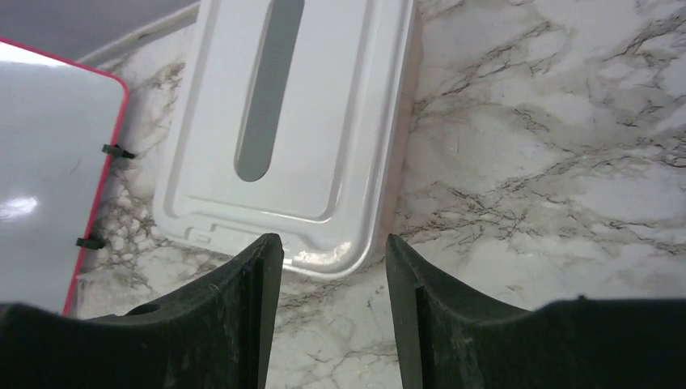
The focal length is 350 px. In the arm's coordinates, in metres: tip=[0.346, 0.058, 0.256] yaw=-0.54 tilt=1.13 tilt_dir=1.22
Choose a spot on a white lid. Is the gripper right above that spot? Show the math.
White lid: at (311, 200)
Going straight down, the gripper lands at: (430, 261)
Gap right in the image: about -0.057 m
Gap up in the image: about 0.039 m
Image right, in the arm's axes = (cos(yaw), sin(yaw)) = (cos(-0.54), sin(-0.54)) = (0.858, -0.514)
Image up, in the arm's axes = (-sin(yaw), cos(yaw)) = (0.514, 0.858)
Move = gap right * image right + gap up * image up = -0.057 * (0.858, -0.514) + 0.039 * (0.514, 0.858) = (-0.029, 0.063) m
New position = tip + move = (0.346, 0.058) + (-0.029, 0.063) = (0.317, 0.121) m
Length of the move = sqrt((-0.029)^2 + 0.063^2) = 0.069 m
Lined up (within 0.02 m)? 0.069 >= 0.02, so no
